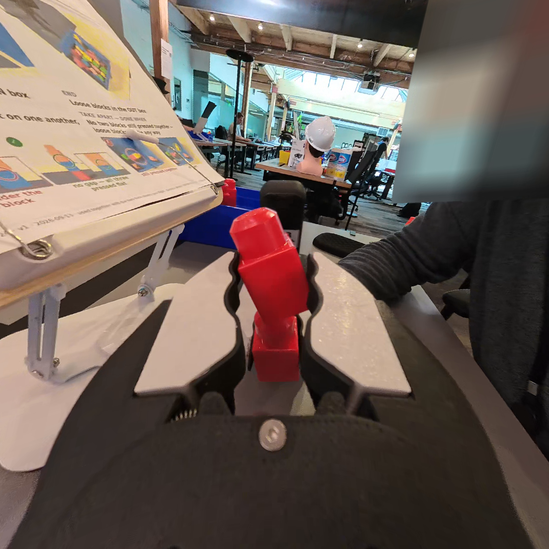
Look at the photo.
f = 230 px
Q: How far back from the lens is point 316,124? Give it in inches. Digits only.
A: 63.1
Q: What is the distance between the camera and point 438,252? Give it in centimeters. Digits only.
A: 41.9
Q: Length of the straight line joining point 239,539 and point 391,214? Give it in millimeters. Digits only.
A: 5598
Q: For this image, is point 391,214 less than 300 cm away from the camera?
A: No
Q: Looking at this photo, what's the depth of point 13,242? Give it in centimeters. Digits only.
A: 10.2
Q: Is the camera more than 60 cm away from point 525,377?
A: No
